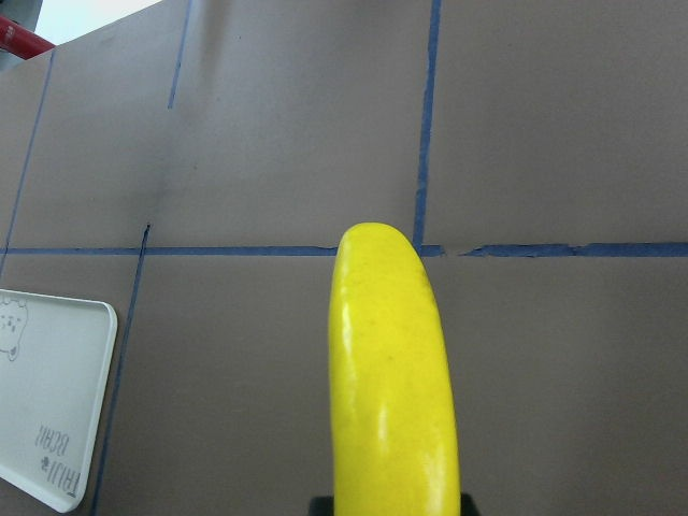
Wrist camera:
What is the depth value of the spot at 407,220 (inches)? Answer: 18.0 inches
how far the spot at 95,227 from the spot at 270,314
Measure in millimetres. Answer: 384 millimetres
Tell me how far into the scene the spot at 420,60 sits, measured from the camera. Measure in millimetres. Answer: 485 millimetres
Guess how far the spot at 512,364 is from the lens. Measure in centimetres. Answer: 38.1 centimetres
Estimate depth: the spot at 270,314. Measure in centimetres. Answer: 52.1 centimetres
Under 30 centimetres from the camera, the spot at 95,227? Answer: no
